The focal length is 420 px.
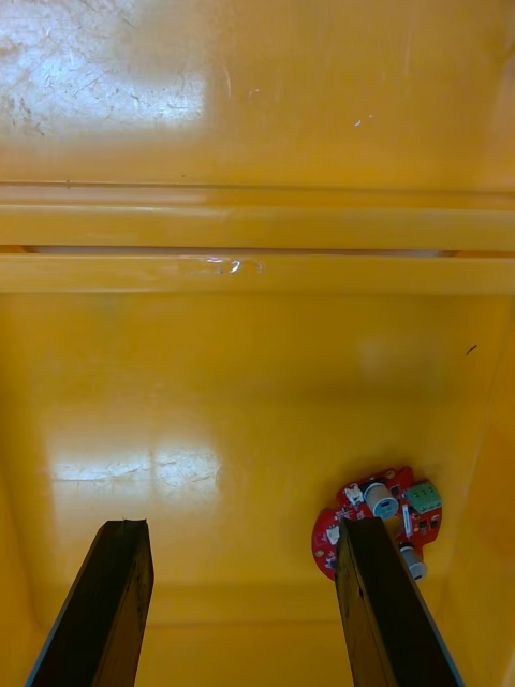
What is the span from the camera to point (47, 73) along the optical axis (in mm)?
187

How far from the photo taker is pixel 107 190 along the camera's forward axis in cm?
20.4

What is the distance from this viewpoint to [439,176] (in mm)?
208

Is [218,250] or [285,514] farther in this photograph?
[285,514]

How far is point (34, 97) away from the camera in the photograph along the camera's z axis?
19.0 centimetres

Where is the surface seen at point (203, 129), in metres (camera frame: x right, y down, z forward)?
(-0.021, -0.096, 0.197)

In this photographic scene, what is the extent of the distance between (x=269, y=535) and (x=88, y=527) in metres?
0.120

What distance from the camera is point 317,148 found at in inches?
7.95

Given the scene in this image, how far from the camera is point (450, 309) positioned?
23.3cm

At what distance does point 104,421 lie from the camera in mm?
249

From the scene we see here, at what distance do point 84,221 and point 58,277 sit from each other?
2.4 cm

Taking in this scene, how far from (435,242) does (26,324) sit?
20.4 centimetres

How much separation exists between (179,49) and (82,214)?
0.316ft

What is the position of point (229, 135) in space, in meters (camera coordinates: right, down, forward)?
(-0.009, -0.093, 0.199)

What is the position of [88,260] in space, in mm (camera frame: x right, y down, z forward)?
(-58, -27, 155)

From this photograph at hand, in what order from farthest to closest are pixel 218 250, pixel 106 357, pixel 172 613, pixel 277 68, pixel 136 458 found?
pixel 172 613
pixel 136 458
pixel 106 357
pixel 277 68
pixel 218 250

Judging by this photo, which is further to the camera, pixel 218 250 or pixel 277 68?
pixel 277 68

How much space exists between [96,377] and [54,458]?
0.064 m

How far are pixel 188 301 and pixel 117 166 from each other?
7.4 centimetres

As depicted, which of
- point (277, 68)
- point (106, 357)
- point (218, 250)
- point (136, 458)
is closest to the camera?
point (218, 250)

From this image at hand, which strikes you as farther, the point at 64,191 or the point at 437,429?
the point at 437,429

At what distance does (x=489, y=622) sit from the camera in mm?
260

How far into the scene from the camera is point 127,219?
15.0 cm
